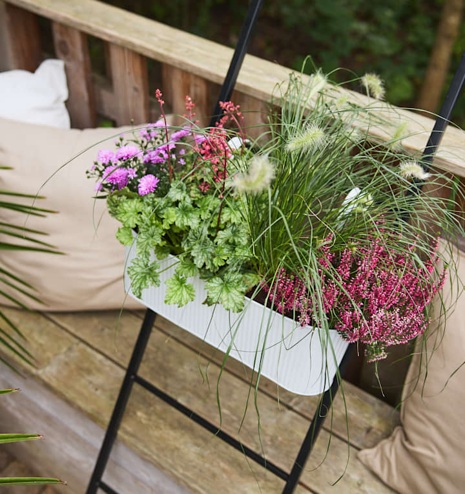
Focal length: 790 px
> How do the magenta flower cluster and the wooden fence post at (77,74) compare, which is closer to the camera? Answer in a sentence.
The magenta flower cluster is in front.
> What is the real-world size of the coral bells plant at (181,207) at its longest? Tell me briefly.
Estimated 35 cm.
> The white planter box — real length? Tell me briefly.
around 37 cm
